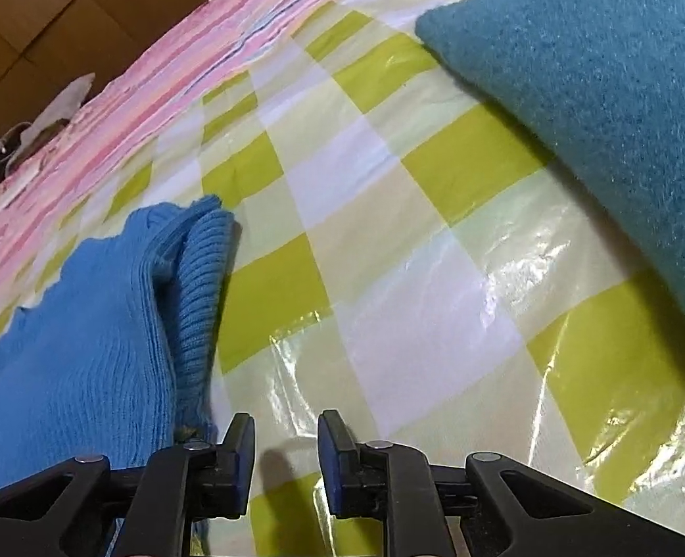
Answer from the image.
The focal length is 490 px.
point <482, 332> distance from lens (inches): 6
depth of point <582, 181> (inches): 6
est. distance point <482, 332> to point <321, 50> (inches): 12
